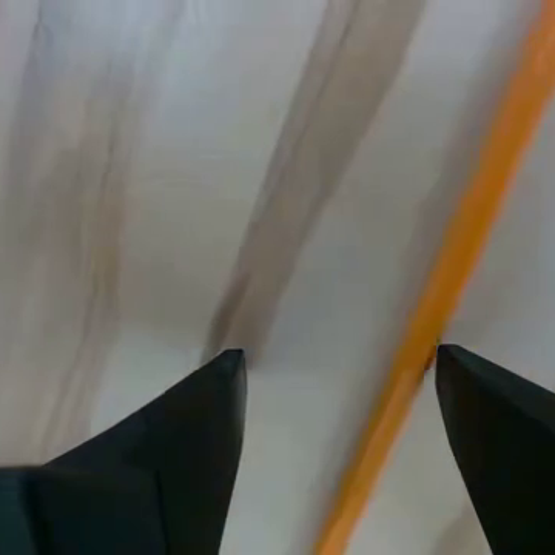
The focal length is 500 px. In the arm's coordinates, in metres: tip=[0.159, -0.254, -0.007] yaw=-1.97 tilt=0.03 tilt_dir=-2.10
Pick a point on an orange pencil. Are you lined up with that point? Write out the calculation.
Orange pencil: pixel (472, 201)
Going straight down, the gripper lands at: (336, 355)
Offset right in the image: about 0.027 m
Offset up in the image: about 0.035 m
Image right, in the arm's axes = (cos(yaw), sin(yaw)) = (cos(-1.97), sin(-1.97)) = (-0.389, -0.921)
Image up, in the arm's axes = (-sin(yaw), cos(yaw)) = (0.921, -0.389)
Move = offset right * image right + offset up * image up = 0.027 * (-0.389, -0.921) + 0.035 * (0.921, -0.389) = (0.022, -0.038) m
Target = tip + move = (0.159, -0.254) + (0.022, -0.038) = (0.181, -0.292) m
Distance to move = sqrt(0.022^2 + (-0.038)^2) = 0.044 m
Lined up (within 0.02 m)? 0.044 >= 0.02, so no
